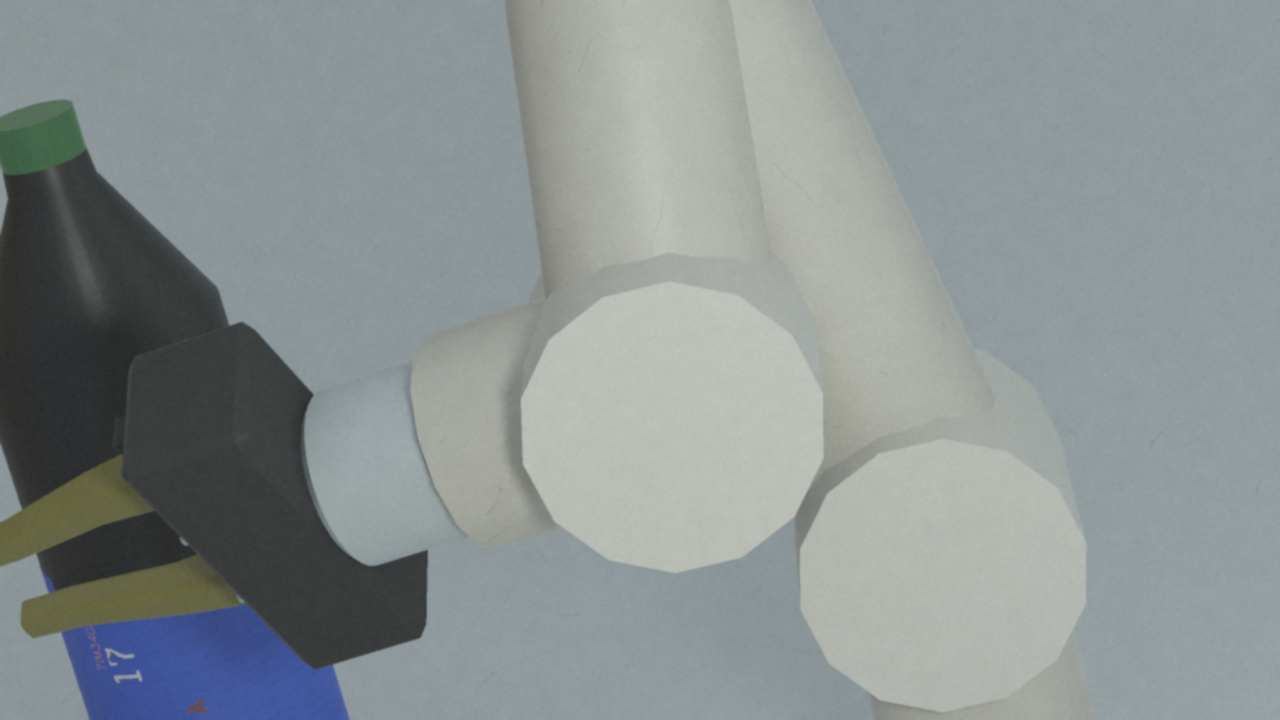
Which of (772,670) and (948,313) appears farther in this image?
(772,670)

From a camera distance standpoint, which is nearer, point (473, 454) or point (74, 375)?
point (473, 454)

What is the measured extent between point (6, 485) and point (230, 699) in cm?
66.3

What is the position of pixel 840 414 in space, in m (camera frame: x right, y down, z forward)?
(0.061, 0.017, 1.420)

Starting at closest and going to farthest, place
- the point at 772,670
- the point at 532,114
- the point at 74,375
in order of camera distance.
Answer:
the point at 532,114 < the point at 74,375 < the point at 772,670

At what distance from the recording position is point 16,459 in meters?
1.61

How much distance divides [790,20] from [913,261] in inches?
3.37

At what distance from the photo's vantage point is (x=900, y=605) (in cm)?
142.3

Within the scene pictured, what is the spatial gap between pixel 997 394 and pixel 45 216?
1.129 feet

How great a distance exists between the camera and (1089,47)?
2.49 metres

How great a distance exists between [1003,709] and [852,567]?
7.3cm

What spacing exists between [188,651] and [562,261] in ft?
0.99

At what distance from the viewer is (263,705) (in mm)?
1626

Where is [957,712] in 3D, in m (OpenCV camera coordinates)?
(0.098, 0.109, 1.450)

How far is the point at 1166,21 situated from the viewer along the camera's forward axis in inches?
98.34

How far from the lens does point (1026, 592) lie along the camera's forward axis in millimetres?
1422

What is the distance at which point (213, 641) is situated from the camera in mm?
1613

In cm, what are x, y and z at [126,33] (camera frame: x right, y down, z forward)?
(-34.3, -21.8, 312.3)

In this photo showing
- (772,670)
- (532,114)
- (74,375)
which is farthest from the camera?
(772,670)

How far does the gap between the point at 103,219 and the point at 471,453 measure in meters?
0.26

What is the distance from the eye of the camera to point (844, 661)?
142.9 centimetres

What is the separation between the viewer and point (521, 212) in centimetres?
247.4
